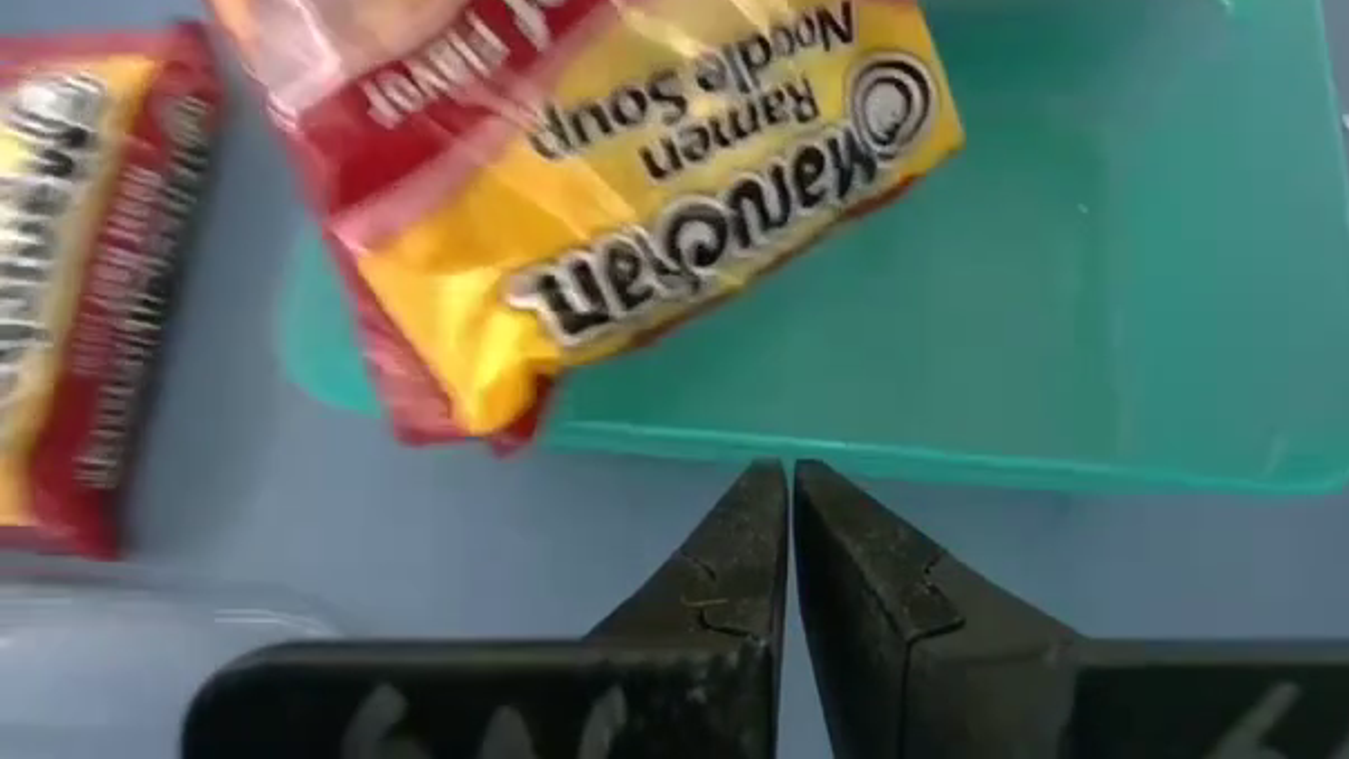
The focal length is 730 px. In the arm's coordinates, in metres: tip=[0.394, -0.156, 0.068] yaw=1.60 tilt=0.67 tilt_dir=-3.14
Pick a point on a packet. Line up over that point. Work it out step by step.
Packet: pixel (106, 95)
Where the gripper would land: (759, 533)
Error right in the picture ≈ -0.162 m
Error up in the picture ≈ 0.103 m
Picture right, in the arm's axes = (cos(yaw), sin(yaw)) = (cos(1.60), sin(1.60)) = (-0.029, 1.000)
Picture up, in the arm's axes = (-sin(yaw), cos(yaw)) = (-1.000, -0.029)
Move = error right * picture right + error up * picture up = -0.162 * (-0.029, 1.000) + 0.103 * (-1.000, -0.029) = (-0.098, -0.165) m
Target = tip + move = (0.394, -0.156) + (-0.098, -0.165) = (0.296, -0.321) m
Length of the move = sqrt((-0.098)^2 + (-0.165)^2) = 0.192 m
Lined up to begin with (within 0.02 m)? 0.192 >= 0.02, so no
